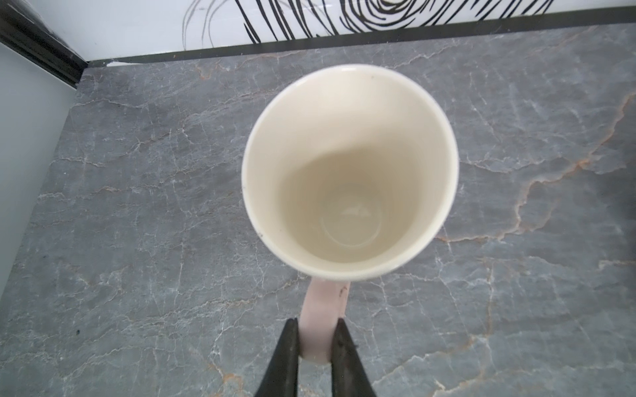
[INFO] point <378, 24> or point <422, 365> farther away: point <378, 24>
[INFO] true distance point <518, 178> to point <171, 282>: 11.7 in
[INFO] point <171, 282> depth (from camera): 7.8 in
